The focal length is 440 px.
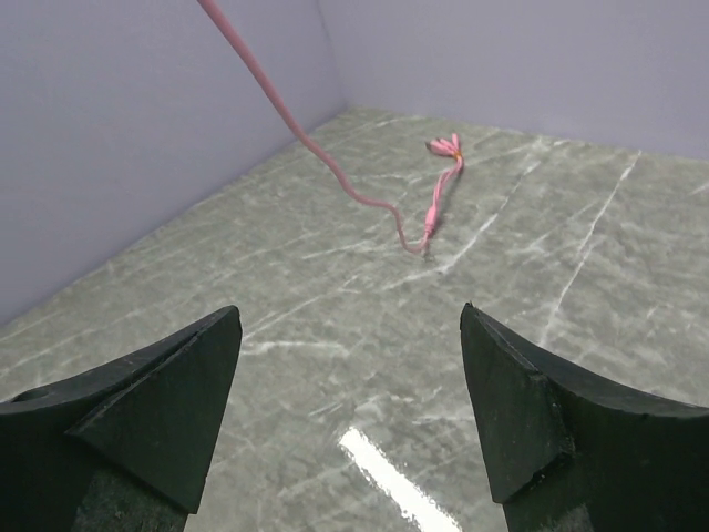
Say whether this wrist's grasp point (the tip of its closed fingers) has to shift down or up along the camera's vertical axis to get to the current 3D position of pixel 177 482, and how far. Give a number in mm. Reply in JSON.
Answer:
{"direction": "down", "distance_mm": 33}

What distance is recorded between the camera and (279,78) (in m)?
0.769

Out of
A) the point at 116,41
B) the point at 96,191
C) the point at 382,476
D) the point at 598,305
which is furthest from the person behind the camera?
the point at 96,191

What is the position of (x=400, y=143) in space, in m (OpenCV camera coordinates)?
(0.059, -0.186, 0.677)

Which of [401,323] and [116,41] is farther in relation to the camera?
[116,41]

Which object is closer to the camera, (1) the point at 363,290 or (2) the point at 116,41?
(1) the point at 363,290

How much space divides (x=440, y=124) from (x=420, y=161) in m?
0.108

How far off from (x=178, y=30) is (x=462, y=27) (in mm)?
415

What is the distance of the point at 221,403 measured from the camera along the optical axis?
130mm

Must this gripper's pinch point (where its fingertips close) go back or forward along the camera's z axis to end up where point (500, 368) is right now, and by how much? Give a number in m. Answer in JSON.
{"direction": "back", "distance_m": 0.044}

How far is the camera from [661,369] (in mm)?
299

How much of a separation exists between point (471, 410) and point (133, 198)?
61.0 cm

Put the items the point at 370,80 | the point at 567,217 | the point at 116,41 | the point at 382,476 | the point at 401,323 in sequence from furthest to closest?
the point at 370,80 > the point at 116,41 > the point at 567,217 > the point at 401,323 > the point at 382,476

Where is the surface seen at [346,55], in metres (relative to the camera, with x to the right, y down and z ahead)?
(-0.030, -0.379, 0.792)

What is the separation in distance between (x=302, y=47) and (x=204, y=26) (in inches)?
7.02

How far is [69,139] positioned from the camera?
0.604m

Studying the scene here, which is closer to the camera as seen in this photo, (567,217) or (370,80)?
(567,217)

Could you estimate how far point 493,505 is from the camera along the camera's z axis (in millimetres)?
268

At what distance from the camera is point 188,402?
0.350 ft

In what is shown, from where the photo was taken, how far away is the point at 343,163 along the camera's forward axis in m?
0.685

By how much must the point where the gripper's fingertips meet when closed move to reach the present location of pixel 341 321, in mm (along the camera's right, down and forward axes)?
(-15, 38, 276)

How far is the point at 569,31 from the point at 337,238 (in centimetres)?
34.7

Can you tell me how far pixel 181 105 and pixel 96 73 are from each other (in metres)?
0.118

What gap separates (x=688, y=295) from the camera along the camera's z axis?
33.5cm

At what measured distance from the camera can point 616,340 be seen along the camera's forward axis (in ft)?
1.065

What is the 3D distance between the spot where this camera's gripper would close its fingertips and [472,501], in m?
0.196

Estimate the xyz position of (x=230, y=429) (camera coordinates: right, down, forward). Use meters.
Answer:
(-0.112, 0.141, 0.369)
